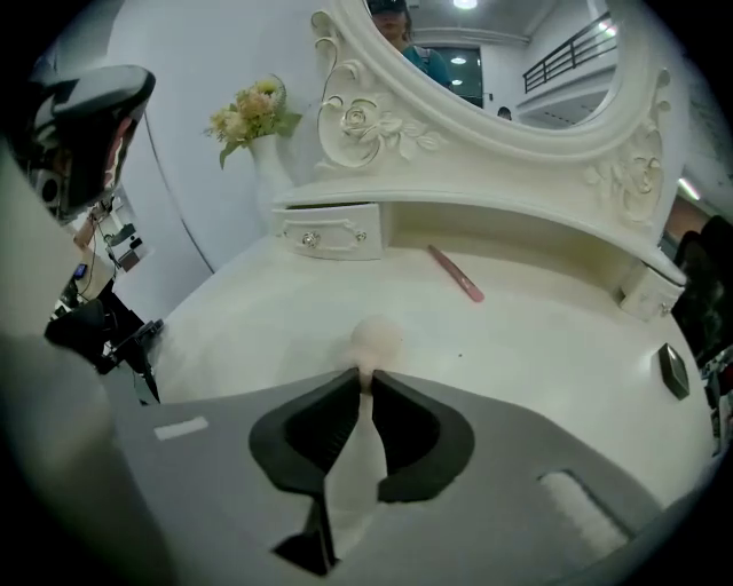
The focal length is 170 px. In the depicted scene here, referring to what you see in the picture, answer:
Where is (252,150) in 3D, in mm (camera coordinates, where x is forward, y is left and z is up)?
(236, 210, 256)

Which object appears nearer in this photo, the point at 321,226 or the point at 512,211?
the point at 512,211

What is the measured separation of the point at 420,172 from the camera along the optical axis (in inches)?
9.59

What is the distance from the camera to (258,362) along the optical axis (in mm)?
138

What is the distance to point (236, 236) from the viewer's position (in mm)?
621

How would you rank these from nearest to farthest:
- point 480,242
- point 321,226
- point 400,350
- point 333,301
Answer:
point 400,350, point 333,301, point 321,226, point 480,242

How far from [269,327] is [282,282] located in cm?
7.8

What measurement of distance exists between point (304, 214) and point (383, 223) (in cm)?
10.4

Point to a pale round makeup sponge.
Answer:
(377,338)

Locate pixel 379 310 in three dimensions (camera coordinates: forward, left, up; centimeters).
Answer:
(17.0, -1.4, -2.3)

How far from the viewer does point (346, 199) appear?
0.19m

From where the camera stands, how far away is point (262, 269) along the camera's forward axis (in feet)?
0.85

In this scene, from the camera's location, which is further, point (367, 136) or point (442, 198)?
point (367, 136)

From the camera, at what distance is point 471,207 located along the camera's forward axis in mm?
240

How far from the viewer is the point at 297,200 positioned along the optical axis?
214 mm

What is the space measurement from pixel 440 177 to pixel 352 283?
21.9 centimetres

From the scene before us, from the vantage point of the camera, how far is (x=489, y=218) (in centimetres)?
23.6

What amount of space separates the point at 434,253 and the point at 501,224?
0.454 ft
